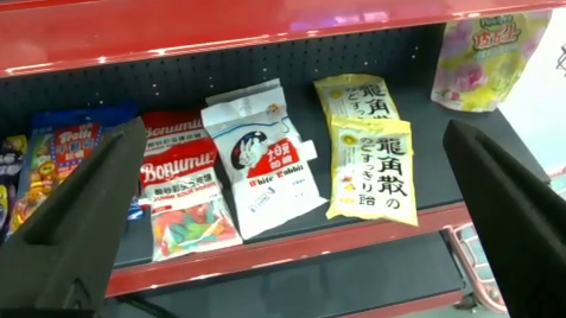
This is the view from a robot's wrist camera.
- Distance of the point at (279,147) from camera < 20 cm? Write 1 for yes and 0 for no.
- 0
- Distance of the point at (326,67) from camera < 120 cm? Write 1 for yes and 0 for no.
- 1
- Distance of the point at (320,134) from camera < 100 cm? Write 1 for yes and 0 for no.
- 1
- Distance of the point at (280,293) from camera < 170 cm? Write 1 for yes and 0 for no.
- 1
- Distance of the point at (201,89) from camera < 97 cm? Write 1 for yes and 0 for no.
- 1
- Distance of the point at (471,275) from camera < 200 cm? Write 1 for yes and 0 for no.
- 1
